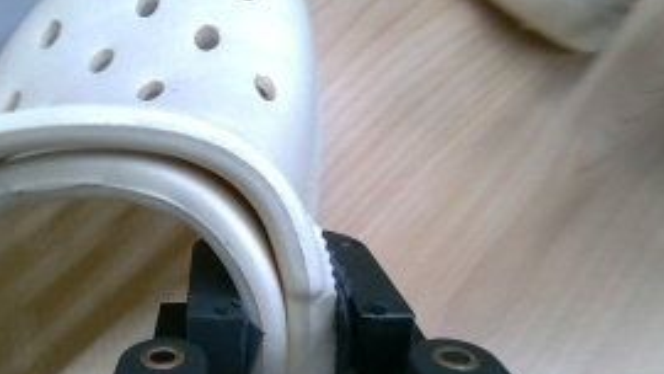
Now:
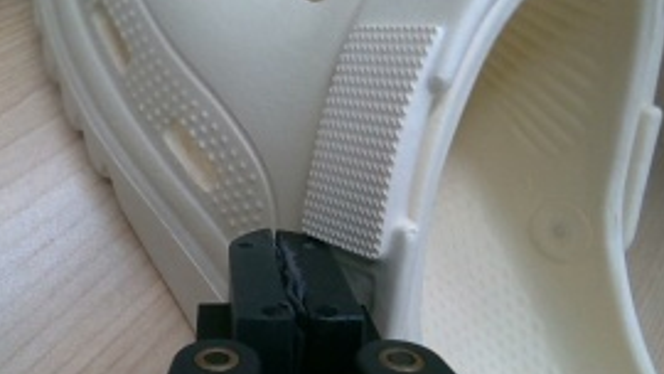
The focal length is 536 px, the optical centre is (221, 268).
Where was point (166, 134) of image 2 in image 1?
hidden
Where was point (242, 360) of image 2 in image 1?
on the gripper
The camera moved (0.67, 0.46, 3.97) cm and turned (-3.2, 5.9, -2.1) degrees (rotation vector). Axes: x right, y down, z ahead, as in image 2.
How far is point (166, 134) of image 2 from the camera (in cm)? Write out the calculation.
In image 1: hidden, so can't triangulate
Depth by eye ≈ 12.5 cm
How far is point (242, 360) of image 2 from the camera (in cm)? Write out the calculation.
In image 1: it moves with the camera, so can't triangulate
Depth by eye ≈ 7.3 cm
